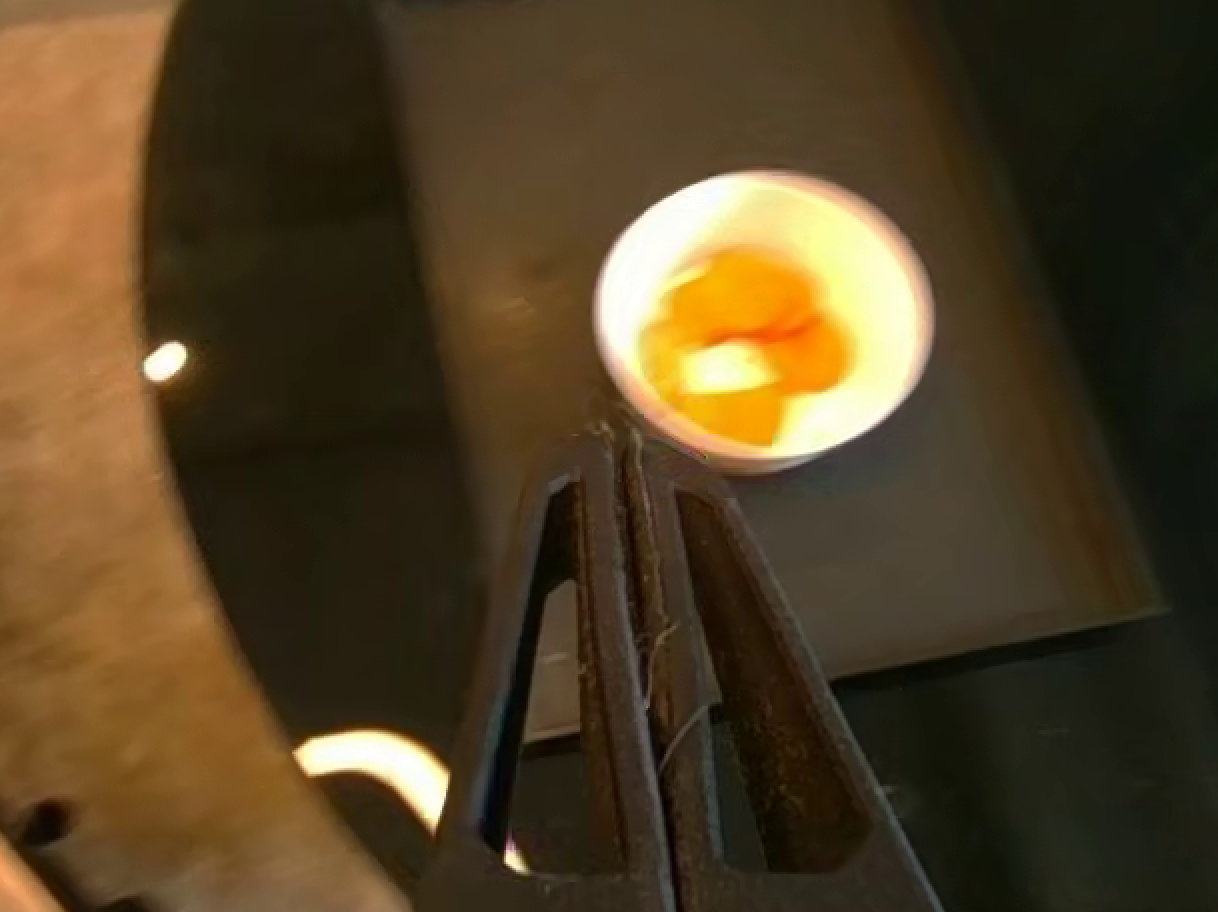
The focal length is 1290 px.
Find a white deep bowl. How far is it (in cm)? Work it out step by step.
Position in the image: (769, 211)
Edge pixels: (616, 386), (911, 246)
Span in the image = sqrt((911 - 616)^2 + (386 - 246)^2) = 327 px
Real span: about 12.6 cm
Distance from the camera = focal length * real span / span in the image = 1290 * 12.6 / 327 = 49.7 cm
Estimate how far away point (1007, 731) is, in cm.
48.0
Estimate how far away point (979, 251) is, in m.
0.543
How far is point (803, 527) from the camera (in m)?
0.503
